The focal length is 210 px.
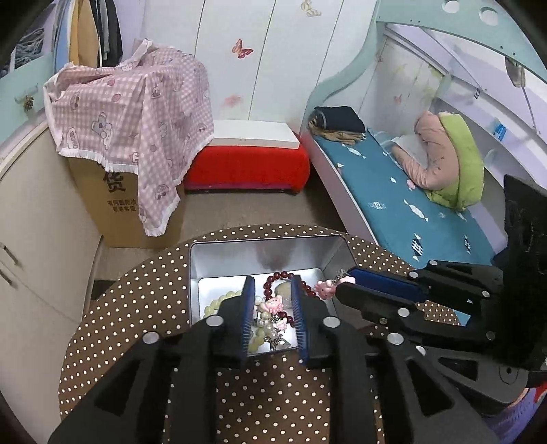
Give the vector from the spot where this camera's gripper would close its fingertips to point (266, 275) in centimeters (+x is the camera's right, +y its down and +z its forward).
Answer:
(-0.9, 1.7, 10.2)

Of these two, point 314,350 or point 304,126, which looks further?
point 304,126

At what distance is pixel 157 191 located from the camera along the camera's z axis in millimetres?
618

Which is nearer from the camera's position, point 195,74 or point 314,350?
point 314,350

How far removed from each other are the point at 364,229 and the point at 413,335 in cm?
80.7

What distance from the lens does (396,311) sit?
0.334ft

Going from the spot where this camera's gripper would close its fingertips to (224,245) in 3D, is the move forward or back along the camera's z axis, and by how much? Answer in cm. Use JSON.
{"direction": "forward", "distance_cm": 4.4}

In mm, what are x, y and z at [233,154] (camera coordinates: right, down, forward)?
(-231, -416, 1122)

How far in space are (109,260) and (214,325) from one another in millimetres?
1202

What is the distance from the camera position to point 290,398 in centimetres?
15.1

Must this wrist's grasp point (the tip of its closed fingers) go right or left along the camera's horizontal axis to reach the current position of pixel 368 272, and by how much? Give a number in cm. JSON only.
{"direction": "right", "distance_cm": 6.6}

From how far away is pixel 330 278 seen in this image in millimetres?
226

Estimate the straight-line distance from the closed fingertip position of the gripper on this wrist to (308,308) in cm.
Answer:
4.2

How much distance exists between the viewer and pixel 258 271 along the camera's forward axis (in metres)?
0.23

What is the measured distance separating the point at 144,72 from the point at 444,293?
81.6cm

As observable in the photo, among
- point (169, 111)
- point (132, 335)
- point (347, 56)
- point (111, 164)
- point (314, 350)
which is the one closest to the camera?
point (314, 350)

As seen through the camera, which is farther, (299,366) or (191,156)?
(191,156)

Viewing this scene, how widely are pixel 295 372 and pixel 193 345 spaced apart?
5.99 inches

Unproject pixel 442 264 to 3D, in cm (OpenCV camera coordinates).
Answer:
(13.2, 2.8, 12.6)

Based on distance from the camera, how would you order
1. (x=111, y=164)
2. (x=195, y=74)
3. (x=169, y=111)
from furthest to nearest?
1. (x=195, y=74)
2. (x=169, y=111)
3. (x=111, y=164)

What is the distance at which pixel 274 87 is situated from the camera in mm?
1167

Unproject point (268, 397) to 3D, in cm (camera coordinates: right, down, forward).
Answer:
(-0.5, 15.6, 14.9)

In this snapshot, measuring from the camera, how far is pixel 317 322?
3.20 inches

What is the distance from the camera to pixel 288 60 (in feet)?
3.37

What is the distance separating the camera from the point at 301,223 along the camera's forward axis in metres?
1.32

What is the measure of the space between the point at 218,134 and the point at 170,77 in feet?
1.85

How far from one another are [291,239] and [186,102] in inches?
35.16
